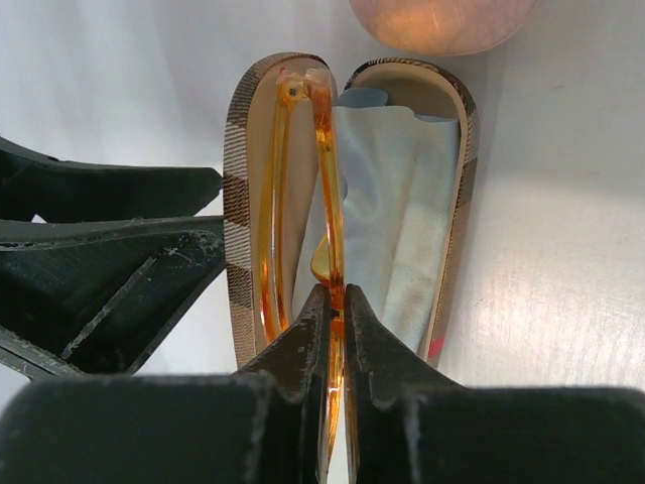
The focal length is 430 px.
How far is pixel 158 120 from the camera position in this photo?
0.295m

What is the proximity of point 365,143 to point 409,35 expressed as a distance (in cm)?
5.3

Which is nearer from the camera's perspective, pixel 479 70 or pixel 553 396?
pixel 553 396

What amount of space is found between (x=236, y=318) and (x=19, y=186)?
13.6 centimetres

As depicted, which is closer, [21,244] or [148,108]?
[21,244]

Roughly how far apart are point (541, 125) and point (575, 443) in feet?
0.445

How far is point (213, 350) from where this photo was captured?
0.361 m

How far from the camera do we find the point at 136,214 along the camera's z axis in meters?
0.231

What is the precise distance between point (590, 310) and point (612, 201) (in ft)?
0.135

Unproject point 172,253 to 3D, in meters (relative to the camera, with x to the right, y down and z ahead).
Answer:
(-0.057, 0.004, 0.167)

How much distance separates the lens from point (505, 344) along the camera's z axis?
0.586 ft

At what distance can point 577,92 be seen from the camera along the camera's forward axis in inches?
5.17

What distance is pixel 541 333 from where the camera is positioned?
6.53 inches

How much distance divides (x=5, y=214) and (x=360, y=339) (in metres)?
0.189

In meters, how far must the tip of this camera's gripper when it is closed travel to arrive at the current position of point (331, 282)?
0.006

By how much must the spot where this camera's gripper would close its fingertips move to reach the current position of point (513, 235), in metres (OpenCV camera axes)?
(0.067, -0.020, 0.011)

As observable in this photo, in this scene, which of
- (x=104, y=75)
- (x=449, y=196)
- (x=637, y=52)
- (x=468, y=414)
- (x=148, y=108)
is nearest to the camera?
(x=468, y=414)

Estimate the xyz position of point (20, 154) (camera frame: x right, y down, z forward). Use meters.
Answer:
(-0.141, -0.041, 0.207)

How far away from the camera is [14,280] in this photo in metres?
0.147

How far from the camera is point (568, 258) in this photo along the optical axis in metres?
0.150

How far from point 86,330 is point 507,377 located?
6.69 inches

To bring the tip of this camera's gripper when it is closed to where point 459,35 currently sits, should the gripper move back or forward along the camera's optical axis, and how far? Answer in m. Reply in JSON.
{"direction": "back", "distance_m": 0.026}

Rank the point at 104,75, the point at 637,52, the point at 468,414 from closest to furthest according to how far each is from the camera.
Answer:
the point at 468,414
the point at 637,52
the point at 104,75

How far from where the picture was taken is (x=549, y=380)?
0.171 meters

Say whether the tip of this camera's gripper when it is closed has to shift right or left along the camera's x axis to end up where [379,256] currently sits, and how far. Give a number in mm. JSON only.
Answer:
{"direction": "right", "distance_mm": 20}

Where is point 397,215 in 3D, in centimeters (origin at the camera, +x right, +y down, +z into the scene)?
(3.2, -1.1, 18.3)

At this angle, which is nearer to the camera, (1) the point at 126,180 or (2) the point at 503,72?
(2) the point at 503,72
